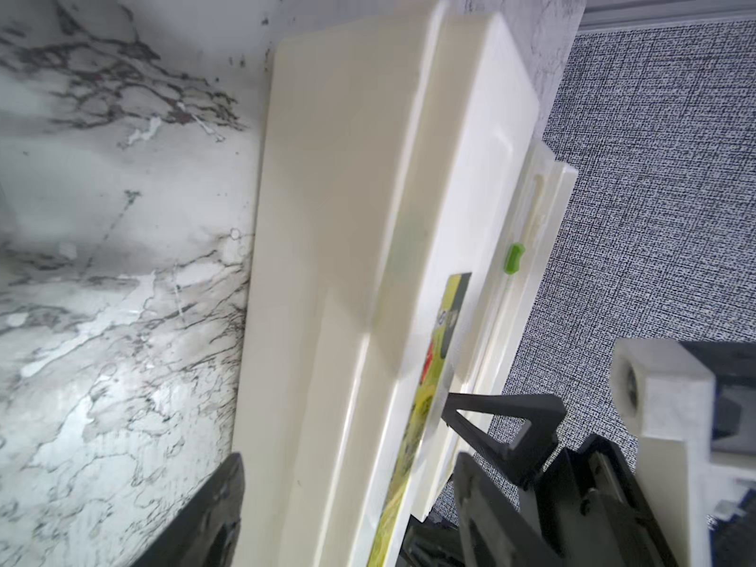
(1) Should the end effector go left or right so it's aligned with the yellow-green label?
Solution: right
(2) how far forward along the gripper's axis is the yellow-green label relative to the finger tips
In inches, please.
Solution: 1.5in
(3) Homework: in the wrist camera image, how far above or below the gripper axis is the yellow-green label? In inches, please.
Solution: 0.7in up
